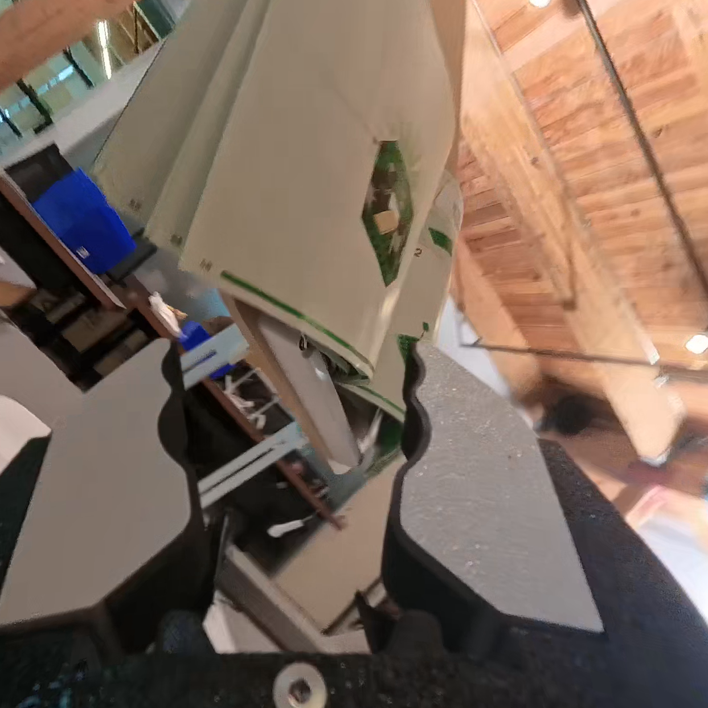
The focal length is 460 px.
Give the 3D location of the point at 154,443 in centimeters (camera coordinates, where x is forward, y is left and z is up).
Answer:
(8.3, 3.9, -1.8)

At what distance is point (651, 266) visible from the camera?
129.77 inches

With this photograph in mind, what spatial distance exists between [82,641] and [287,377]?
211 millimetres

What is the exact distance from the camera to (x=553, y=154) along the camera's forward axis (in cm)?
325.5

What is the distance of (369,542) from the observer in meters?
4.47

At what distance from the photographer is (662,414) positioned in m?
3.94

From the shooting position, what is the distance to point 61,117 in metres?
3.08

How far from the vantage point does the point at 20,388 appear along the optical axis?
13.04 inches

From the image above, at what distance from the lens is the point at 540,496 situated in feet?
0.27

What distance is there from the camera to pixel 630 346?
3.72 metres

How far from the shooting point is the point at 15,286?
0.37 metres

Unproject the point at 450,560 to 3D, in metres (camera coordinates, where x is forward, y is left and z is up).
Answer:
(0.069, -0.013, -0.031)

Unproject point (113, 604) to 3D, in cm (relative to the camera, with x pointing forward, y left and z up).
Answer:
(5.6, 3.3, -3.4)
